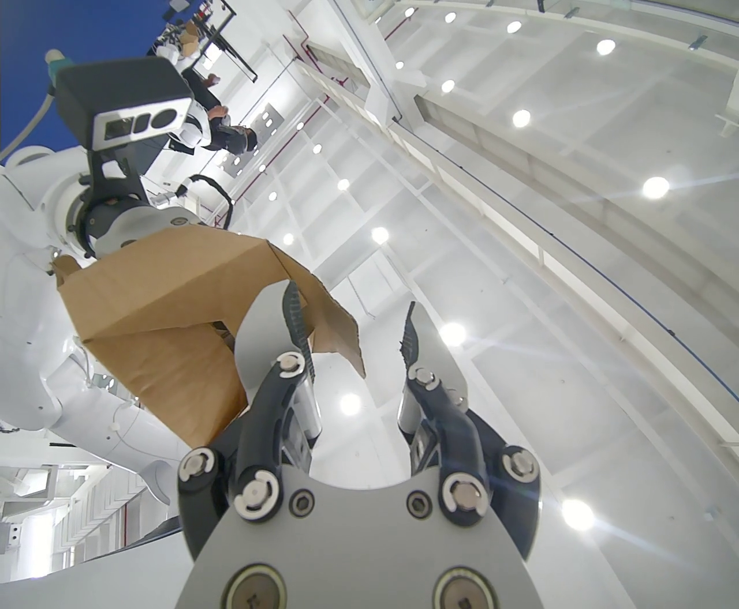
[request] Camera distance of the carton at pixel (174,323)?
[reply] 4 inches.
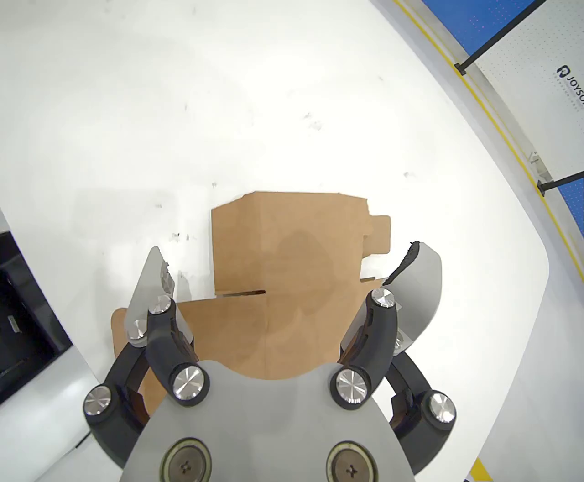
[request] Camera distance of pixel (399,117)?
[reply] 12 inches.
